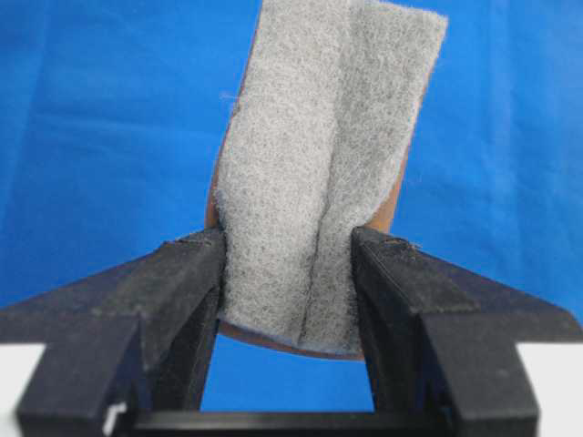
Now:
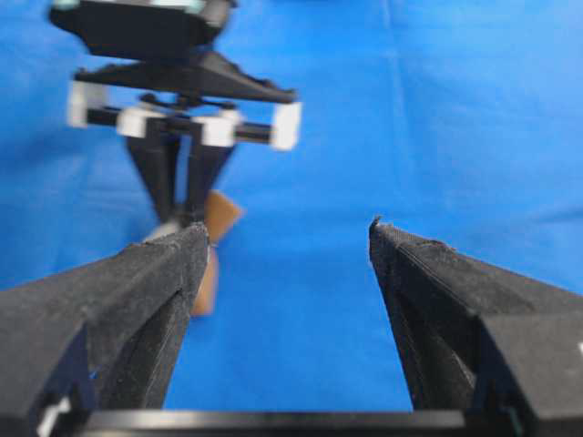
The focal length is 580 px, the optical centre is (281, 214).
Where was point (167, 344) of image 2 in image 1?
on the gripper
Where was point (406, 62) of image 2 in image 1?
out of view
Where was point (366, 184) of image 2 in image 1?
[449, 147]
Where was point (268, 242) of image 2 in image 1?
hidden
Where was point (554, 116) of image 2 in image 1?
out of view
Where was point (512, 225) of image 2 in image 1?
out of view
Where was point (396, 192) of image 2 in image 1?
[491, 165]
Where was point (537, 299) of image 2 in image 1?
on the gripper
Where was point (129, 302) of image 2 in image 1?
on the gripper
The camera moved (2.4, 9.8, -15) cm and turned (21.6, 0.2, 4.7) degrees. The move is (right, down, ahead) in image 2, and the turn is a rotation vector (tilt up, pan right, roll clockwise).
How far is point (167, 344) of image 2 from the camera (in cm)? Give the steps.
In image 1: it moves with the camera, so can't triangulate
Estimated depth: about 13.6 cm
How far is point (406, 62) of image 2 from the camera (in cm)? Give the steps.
In image 1: out of view, so can't triangulate
Estimated depth: about 55.1 cm
